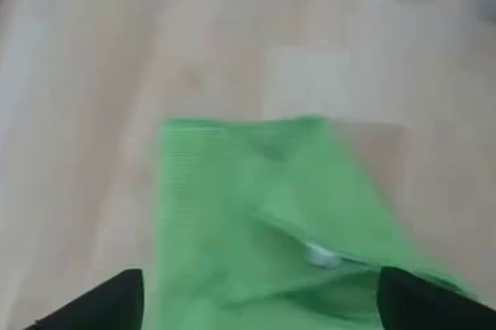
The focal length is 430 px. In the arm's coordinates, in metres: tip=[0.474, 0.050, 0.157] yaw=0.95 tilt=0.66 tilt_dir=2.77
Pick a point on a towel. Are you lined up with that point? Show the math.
Towel: at (260, 291)
Going straight down, the gripper lands at: (292, 318)
Offset right in the picture ~ -0.017 m
Offset up in the picture ~ 0.015 m
Picture right, in the arm's axes = (cos(yaw), sin(yaw)) = (cos(0.95), sin(0.95)) = (0.582, 0.813)
Picture up, in the arm's axes = (-sin(yaw), cos(yaw)) = (-0.813, 0.582)
Move = offset right * picture right + offset up * picture up = -0.017 * (0.582, 0.813) + 0.015 * (-0.813, 0.582) = (-0.022, -0.005) m
Target = tip + move = (0.474, 0.050) + (-0.022, -0.005) = (0.452, 0.045) m
Length of the move = sqrt((-0.022)**2 + (-0.005)**2) = 0.023 m
Lined up (within 0.02 m)? 0.023 >= 0.02, so no
